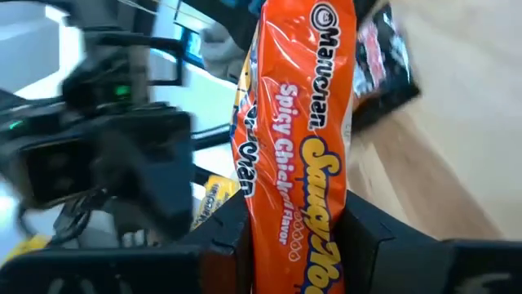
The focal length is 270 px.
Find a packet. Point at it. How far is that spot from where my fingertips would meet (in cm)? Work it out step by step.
Where the fingertips would meet: at (292, 193), depth ≈ 10.9 cm
Packet: at (292, 106), depth ≈ 8.0 cm
Ahead = object depth - fingertip depth = 8.0 - 10.9 = -2.9 cm
Right of the fingertips ≈ -0.3 cm
Down from the fingertips ≈ -3.1 cm
Distance = sqrt(ahead^2 + right^2 + down^2) = sqrt((-2.9)^2 + (-0.3)^2 + (-3.1)^2) = 4.3 cm
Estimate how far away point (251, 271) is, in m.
0.081
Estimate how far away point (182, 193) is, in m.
0.148
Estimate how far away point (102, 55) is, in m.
0.165
